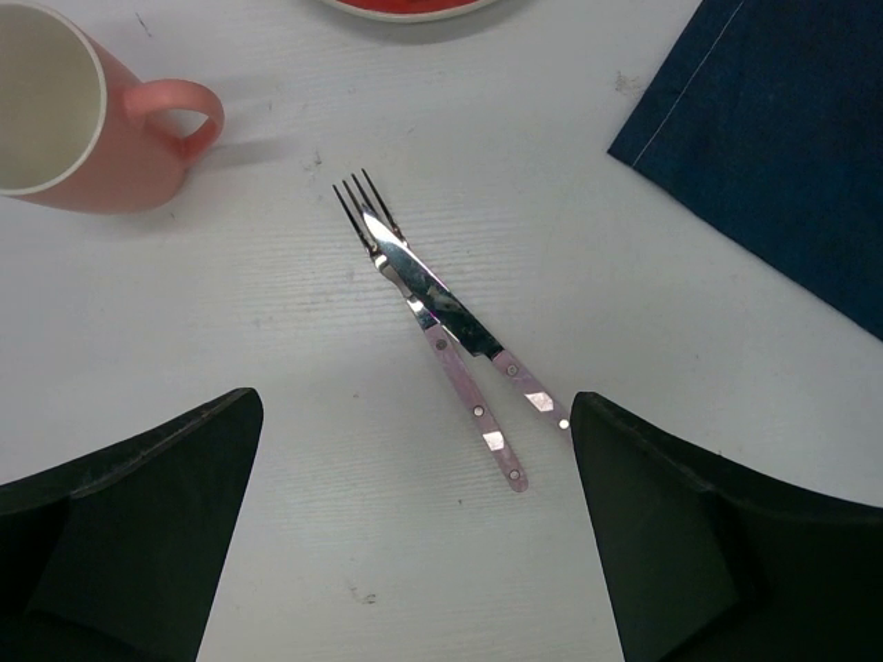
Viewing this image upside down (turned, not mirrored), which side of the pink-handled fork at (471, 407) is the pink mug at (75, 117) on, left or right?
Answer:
right
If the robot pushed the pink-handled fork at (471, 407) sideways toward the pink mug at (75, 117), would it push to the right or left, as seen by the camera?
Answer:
left
